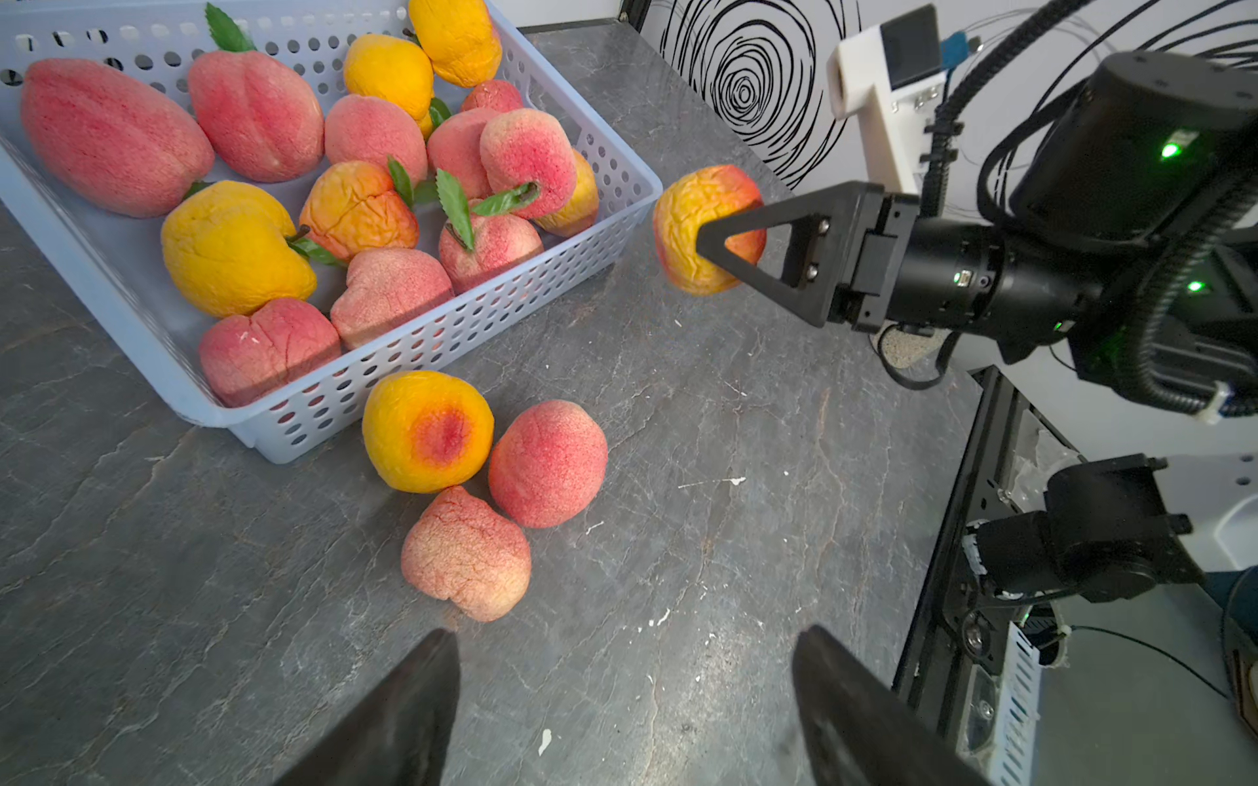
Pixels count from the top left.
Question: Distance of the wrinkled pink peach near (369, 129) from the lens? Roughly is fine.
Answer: 30 cm

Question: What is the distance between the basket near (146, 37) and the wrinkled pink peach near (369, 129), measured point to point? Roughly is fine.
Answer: 12 cm

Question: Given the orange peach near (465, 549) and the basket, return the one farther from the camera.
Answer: The basket

